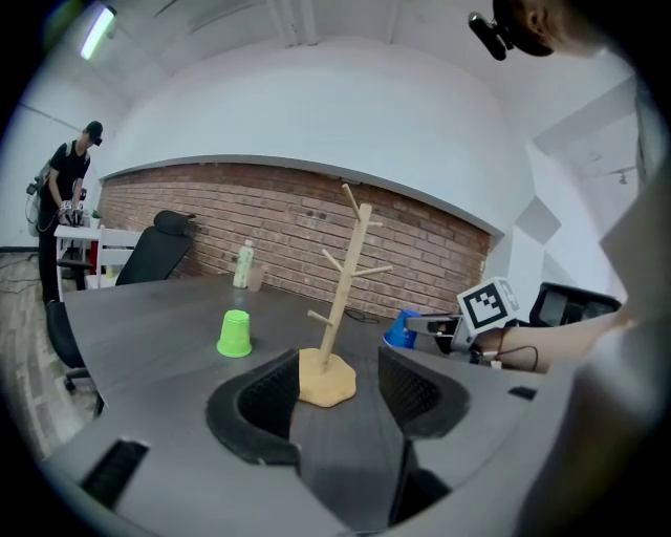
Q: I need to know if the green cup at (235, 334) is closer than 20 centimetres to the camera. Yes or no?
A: no
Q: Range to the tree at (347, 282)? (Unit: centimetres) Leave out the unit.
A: 26.9
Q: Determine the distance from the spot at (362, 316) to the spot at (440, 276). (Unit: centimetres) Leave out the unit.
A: 51.9
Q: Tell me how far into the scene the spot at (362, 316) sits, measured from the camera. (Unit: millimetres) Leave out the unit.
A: 763
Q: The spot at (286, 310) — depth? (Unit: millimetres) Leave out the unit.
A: 585
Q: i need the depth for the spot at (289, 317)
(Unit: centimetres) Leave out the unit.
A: 53.8
